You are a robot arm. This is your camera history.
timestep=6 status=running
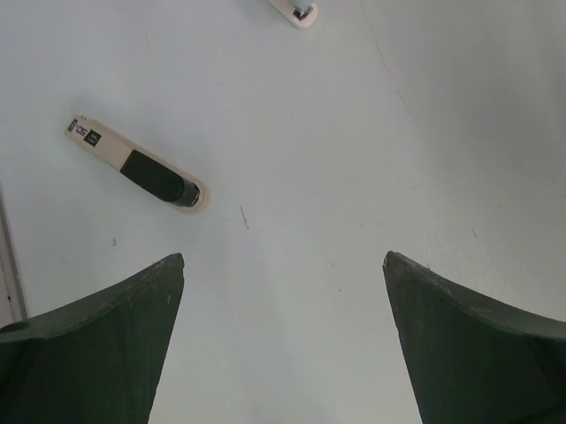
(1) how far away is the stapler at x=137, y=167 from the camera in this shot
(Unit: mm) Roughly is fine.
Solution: 319 millimeters
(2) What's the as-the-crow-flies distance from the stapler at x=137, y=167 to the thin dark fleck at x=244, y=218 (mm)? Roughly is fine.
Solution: 113 millimeters
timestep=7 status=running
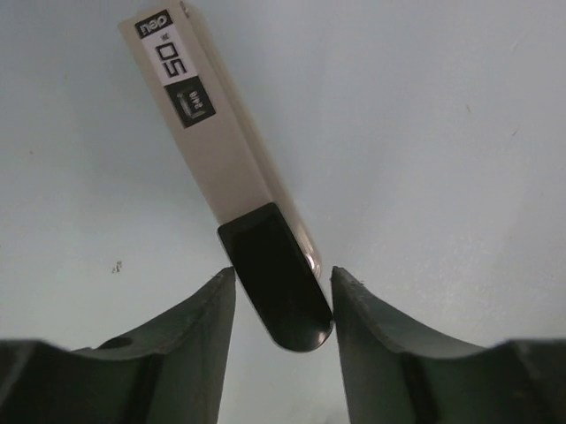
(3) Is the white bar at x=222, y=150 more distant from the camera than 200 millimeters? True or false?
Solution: false
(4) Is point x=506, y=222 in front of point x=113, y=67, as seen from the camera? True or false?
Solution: false
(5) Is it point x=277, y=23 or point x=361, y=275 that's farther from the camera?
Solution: point x=361, y=275
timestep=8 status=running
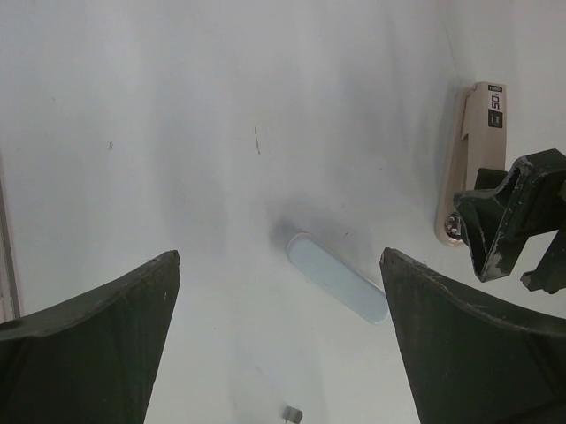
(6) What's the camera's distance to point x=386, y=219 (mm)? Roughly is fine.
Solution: 327 millimeters
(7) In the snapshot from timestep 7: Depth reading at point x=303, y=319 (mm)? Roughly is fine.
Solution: 125 millimeters
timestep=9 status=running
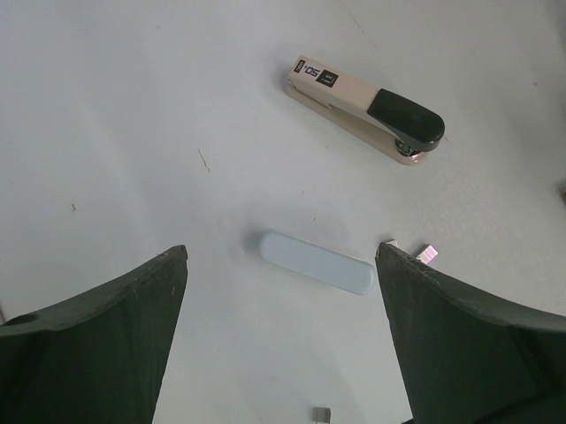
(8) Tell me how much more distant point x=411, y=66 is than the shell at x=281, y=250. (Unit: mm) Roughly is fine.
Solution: 45 millimeters
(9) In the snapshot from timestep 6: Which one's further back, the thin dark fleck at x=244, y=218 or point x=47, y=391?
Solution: the thin dark fleck at x=244, y=218
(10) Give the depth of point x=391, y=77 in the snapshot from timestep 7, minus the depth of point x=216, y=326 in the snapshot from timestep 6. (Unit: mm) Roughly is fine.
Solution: -190 millimeters
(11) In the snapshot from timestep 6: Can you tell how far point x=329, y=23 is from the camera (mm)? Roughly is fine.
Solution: 362 millimeters
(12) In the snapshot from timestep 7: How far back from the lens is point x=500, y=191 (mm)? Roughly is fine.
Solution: 185 millimeters
